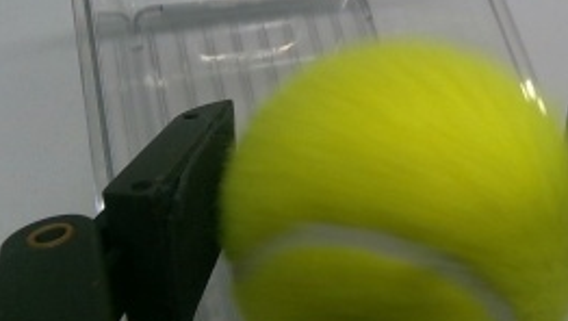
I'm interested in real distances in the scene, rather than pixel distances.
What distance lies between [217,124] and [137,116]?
97 mm

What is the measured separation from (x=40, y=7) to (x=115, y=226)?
0.15 meters

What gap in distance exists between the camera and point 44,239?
77mm

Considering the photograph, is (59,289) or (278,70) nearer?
(59,289)

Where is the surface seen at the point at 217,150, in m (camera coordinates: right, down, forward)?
(-0.012, -0.002, 0.092)

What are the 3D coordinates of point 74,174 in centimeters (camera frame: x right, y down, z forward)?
(-7.1, 0.4, 17.5)

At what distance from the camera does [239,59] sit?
0.19m

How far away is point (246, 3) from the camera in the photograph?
194mm

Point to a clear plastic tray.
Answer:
(250, 7)

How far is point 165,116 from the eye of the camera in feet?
0.59

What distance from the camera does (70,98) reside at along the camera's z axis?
0.18m

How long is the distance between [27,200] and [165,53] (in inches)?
2.72

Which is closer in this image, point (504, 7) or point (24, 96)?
point (24, 96)

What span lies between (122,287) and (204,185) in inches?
0.80

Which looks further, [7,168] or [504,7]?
[504,7]

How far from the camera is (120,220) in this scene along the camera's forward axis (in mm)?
75

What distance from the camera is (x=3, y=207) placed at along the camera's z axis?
6.73 inches

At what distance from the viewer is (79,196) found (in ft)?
0.57

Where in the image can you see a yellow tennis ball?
(406,213)
